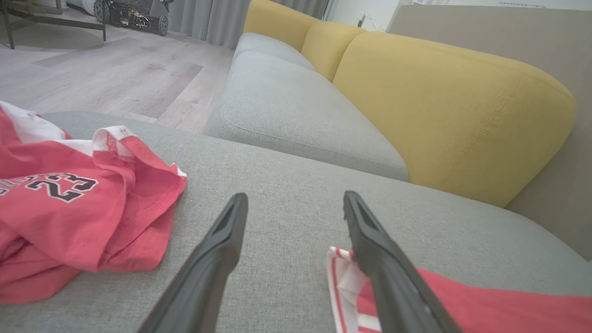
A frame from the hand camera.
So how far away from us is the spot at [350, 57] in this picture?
Looks like 138.8 centimetres.
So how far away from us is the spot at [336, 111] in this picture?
Looks like 79.6 centimetres.
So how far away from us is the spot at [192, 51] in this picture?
Looks like 248.4 centimetres.
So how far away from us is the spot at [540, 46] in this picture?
Looks like 76.4 centimetres.
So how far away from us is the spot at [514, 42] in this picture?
Looks like 85.2 centimetres.
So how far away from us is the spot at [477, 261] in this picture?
Looks like 30.6 centimetres.
